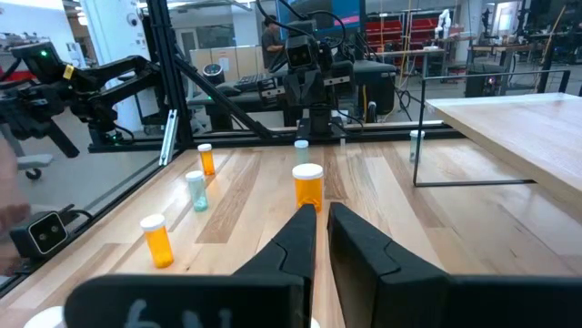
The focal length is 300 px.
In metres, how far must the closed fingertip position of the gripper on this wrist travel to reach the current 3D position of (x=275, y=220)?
0.341

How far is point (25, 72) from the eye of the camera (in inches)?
27.22

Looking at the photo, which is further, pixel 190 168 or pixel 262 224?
pixel 190 168

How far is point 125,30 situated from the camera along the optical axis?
397.3 centimetres

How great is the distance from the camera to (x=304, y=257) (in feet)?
0.217

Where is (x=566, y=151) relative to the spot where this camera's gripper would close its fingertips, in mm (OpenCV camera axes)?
(205, -29, 123)

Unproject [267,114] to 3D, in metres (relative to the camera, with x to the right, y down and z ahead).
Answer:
(-0.116, -0.208, 1.206)

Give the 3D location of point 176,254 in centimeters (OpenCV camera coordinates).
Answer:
(-15.5, 11.6, 38.1)

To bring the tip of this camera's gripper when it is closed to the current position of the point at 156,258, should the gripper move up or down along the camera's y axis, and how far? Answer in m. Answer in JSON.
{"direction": "down", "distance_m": 0.094}

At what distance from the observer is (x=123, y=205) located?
20.35 inches

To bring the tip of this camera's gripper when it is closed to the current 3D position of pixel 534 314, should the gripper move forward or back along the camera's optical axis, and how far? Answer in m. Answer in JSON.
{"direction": "back", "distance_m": 0.075}

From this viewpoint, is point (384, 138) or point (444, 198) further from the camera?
point (384, 138)

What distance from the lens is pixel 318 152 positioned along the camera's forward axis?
70.0 cm

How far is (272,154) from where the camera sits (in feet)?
2.355

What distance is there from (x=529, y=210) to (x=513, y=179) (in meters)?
0.100

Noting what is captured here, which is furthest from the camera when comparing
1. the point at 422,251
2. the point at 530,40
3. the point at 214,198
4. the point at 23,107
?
the point at 530,40

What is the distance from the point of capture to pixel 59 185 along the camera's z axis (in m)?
0.656

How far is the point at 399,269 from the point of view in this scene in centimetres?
6.0

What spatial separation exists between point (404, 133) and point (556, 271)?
480 millimetres

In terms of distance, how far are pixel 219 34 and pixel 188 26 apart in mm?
517

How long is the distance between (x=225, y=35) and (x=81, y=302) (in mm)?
5302

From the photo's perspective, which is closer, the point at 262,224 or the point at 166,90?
the point at 262,224

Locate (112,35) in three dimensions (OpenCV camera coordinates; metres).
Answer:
(-2.437, -1.722, 3.863)

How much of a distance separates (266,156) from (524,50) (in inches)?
187.85

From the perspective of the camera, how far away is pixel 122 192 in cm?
56.2

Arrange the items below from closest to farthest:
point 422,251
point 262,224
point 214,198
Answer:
1. point 422,251
2. point 262,224
3. point 214,198

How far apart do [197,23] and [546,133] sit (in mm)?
5313
